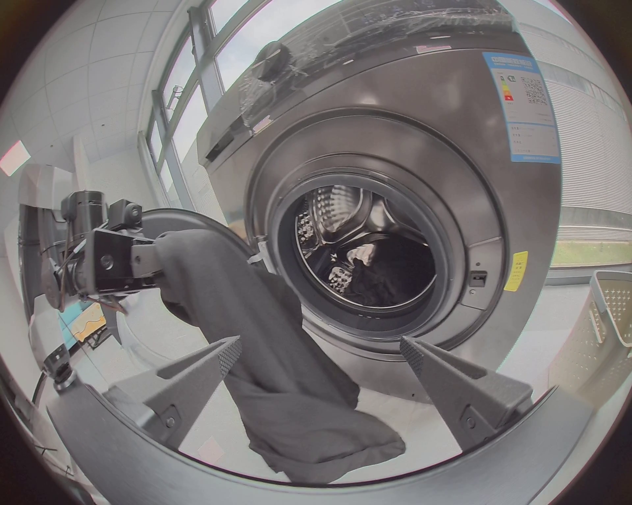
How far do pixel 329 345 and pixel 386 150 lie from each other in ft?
1.450

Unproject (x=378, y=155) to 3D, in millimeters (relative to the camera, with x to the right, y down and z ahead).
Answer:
(69, -107, 167)

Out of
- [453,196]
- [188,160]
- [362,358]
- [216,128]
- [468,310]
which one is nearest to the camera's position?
[453,196]

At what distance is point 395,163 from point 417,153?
0.027 m

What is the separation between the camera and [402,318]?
291 mm

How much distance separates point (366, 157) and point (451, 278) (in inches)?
7.25

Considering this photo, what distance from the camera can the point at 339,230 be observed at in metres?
0.593

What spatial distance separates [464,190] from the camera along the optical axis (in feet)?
0.438

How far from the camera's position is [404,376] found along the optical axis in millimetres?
320

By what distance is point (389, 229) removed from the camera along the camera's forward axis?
0.486 m

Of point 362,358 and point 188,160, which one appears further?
point 188,160

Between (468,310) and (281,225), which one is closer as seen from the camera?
(468,310)

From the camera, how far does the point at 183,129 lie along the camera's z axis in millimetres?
1427

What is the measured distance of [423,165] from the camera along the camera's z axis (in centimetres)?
14.7

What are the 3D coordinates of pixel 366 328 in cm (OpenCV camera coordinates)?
(10.5, 15.8, 32.9)

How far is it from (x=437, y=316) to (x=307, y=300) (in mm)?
265

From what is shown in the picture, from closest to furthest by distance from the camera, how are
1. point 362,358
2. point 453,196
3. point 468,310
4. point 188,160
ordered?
point 453,196
point 468,310
point 362,358
point 188,160

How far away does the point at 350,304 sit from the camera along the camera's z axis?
407mm

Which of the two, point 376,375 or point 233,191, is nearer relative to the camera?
point 233,191

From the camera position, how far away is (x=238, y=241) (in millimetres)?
338

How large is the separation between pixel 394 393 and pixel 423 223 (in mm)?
511

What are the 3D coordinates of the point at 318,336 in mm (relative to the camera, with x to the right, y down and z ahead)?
(7, 221, 420)

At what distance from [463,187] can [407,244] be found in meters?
0.363
